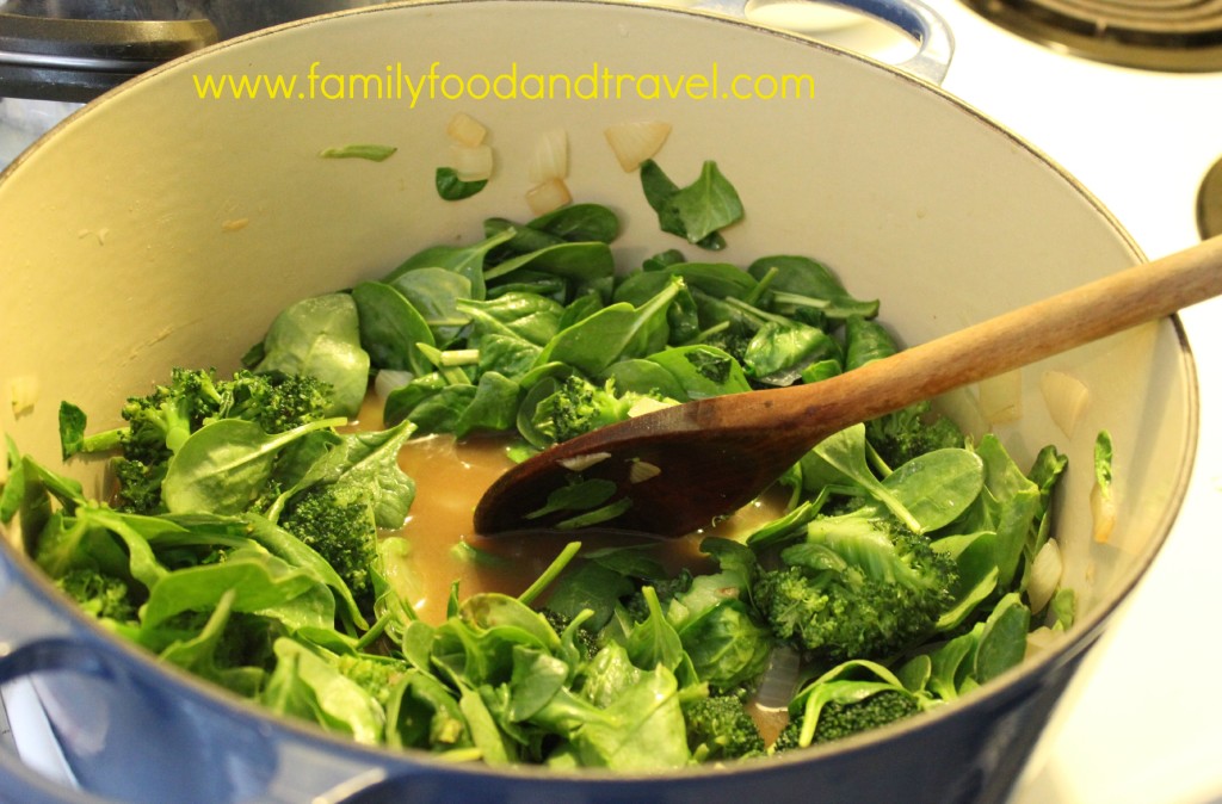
max dimension of the broccoli floret at pixel column 198, row 409:
56 millimeters
measured depth of the chopped onion at pixel column 1045, row 575:
400 millimeters
camera range to the broccoli floret at pixel column 198, row 409:
432 millimeters
distance camera to the spinach leaf at pixel column 250, row 587:
345 millimeters
